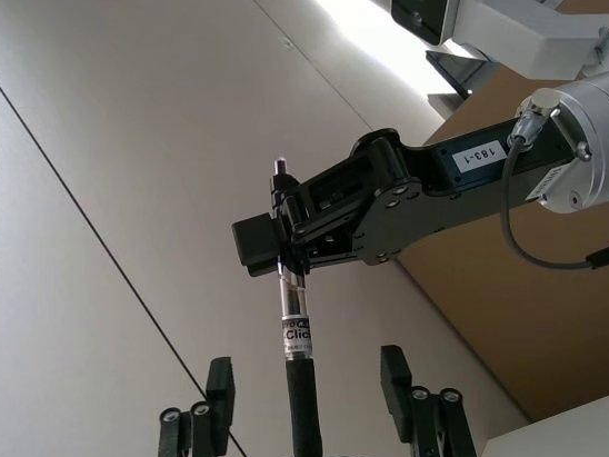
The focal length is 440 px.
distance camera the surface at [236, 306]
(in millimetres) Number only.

684

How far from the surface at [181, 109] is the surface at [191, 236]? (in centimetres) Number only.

31.6

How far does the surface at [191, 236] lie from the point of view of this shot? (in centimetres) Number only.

71.5

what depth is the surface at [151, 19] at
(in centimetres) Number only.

101.8

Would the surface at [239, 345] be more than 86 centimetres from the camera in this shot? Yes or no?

No

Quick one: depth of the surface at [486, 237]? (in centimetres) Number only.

83.7

